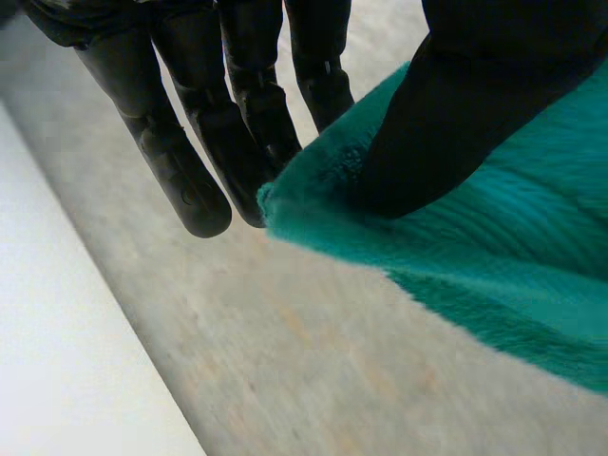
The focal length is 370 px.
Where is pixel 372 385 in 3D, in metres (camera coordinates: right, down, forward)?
(0.096, 0.218, 0.524)

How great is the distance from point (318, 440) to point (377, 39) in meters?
0.70

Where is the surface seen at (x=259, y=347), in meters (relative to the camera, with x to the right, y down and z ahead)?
(-0.069, 0.178, 0.570)

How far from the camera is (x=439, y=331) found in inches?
20.73

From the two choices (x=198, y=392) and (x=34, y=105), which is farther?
(x=34, y=105)

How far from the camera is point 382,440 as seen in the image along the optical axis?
50.1 centimetres

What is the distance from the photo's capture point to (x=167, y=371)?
1.916 ft

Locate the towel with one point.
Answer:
[513, 247]

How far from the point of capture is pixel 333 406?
1.730 feet

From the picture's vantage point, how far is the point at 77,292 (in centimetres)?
58.5

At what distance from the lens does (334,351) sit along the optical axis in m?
0.55

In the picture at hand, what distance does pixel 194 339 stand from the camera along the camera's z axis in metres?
0.59

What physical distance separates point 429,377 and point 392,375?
0.05 metres

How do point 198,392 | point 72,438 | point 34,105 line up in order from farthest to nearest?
point 34,105 > point 198,392 > point 72,438

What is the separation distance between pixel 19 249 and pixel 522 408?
0.76 meters

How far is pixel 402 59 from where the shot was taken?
68.6cm

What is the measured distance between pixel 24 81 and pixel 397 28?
79.4 cm
